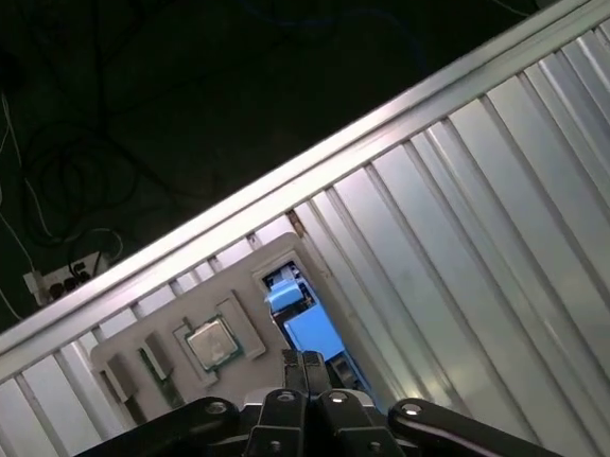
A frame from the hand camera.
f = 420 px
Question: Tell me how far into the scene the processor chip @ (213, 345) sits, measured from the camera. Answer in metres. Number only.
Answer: 0.345

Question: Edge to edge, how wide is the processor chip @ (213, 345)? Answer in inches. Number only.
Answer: 1.4

